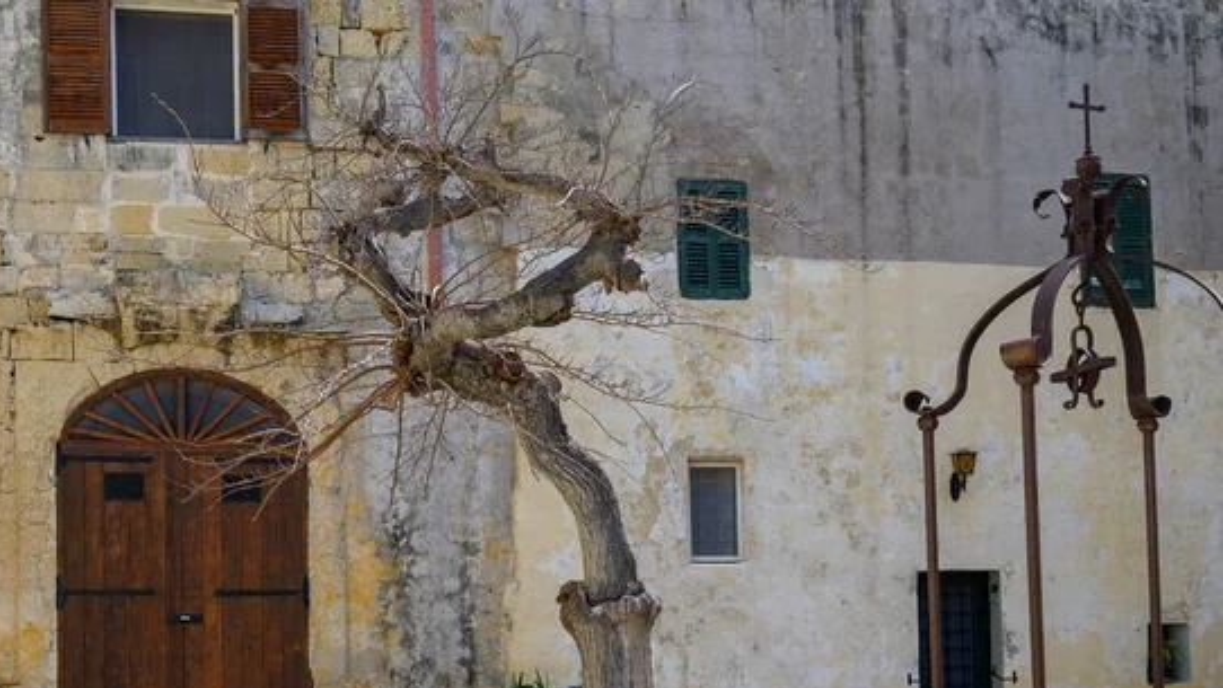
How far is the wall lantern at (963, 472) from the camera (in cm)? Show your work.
Opposite edges: (957, 450), (956, 501)
True span ≈ 37.7 cm
Span in pixels = √((957 − 956)² + (501 − 450)²) = 51 px
Focal length ≈ 1930 px
Depth = focal length × true span ÷ span in pixels = 1930 × 37.7 ÷ 51 = 1426.7 cm
